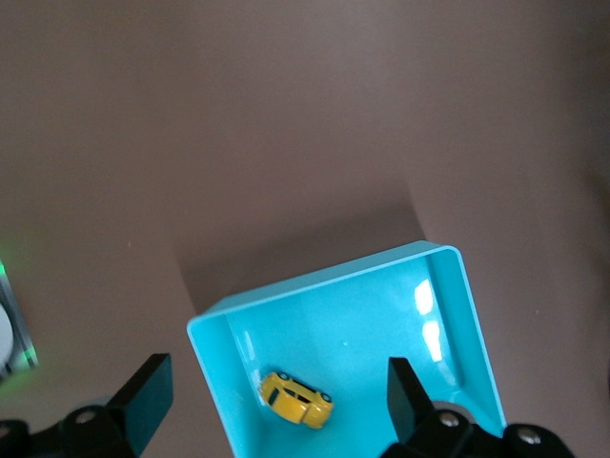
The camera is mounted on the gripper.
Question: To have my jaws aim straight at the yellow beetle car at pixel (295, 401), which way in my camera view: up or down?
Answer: Down

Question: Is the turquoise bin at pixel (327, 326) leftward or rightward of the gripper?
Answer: Right

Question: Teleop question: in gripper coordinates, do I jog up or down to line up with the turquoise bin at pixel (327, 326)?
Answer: Down

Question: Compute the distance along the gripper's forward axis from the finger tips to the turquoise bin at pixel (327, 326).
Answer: 34.5 cm

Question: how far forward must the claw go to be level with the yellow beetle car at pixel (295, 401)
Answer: 31.0 cm

